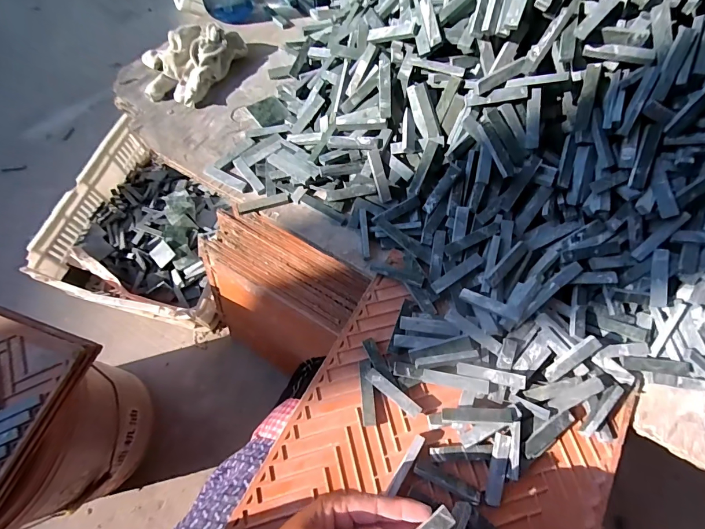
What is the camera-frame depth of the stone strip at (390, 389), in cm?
37.1
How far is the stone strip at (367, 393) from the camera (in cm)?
37.3
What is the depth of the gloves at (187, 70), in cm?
51.2
